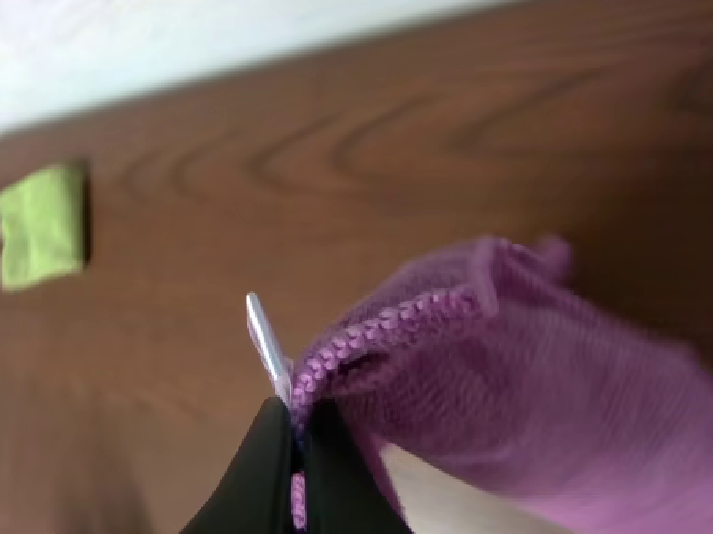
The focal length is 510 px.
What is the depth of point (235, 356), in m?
0.468
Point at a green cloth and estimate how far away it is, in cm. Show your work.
Position in the image: (36, 208)
Edge pixels: (35, 172), (48, 277)
Span in the image = sqrt((48 - 35)^2 + (277 - 172)^2) = 106 px
Real span ≈ 13.1 cm
Depth = focal length * real span / span in the image = 510 * 13.1 / 106 = 63.0 cm
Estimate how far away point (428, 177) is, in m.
0.393
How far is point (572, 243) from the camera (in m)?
0.330
